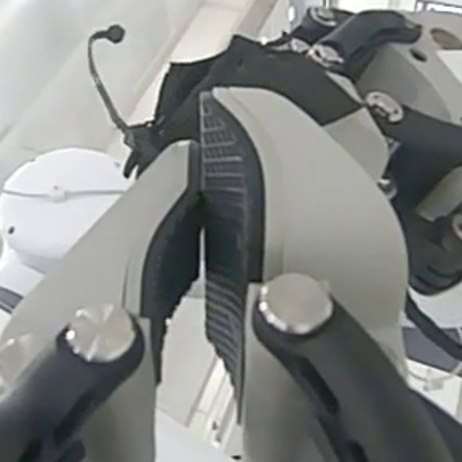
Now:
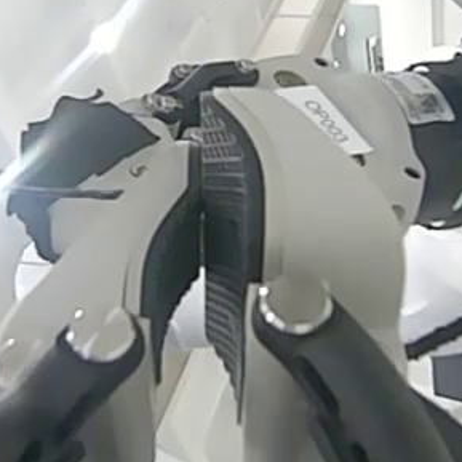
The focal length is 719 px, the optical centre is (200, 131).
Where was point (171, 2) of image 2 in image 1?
out of view
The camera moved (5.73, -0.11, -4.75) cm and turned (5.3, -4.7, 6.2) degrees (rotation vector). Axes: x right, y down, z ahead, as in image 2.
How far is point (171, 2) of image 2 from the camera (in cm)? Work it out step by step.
Same point in image 1: out of view, so can't triangulate
Estimated depth ≈ 576.3 cm
